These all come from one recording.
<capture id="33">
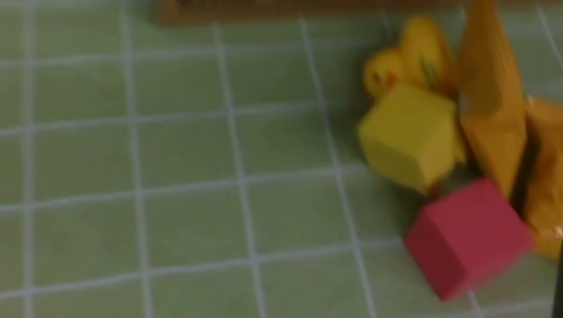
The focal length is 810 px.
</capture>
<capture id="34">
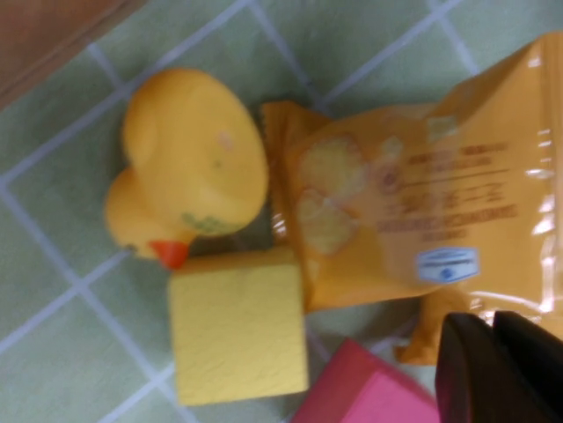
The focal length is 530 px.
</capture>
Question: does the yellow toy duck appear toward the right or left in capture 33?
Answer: right

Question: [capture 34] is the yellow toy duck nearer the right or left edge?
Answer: left

